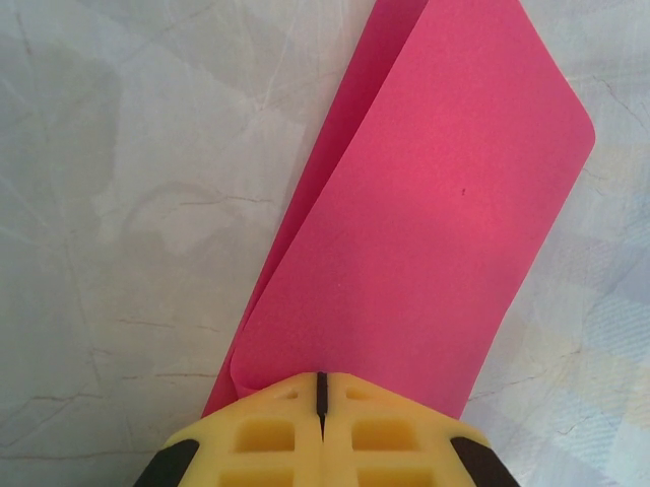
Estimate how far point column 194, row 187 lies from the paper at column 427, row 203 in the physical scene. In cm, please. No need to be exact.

Approximately 6 cm

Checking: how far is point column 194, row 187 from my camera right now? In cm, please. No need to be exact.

Approximately 7 cm

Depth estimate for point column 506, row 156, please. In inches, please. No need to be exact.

Approximately 5 in

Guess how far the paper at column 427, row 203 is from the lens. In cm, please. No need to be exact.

Approximately 10 cm

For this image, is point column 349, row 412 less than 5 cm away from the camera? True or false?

False

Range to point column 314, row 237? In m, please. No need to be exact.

Approximately 0.08 m

